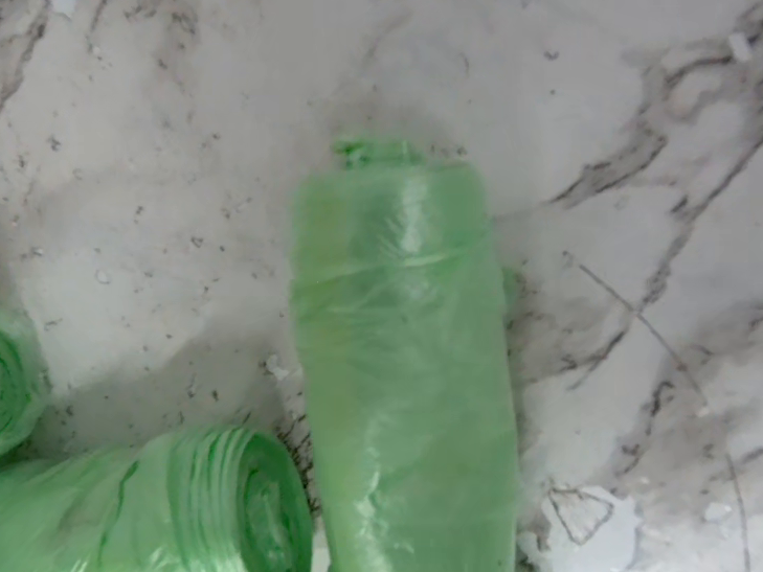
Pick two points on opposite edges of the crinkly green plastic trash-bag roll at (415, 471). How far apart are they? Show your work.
Real size ≈ 3.7 cm
Edges: (314, 483), (517, 459)
Size in the image = √((517 - 314)² + (483 - 459)²) = 204 px
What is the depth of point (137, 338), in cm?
16.9
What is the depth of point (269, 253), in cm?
15.4
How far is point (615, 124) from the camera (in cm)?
12.8
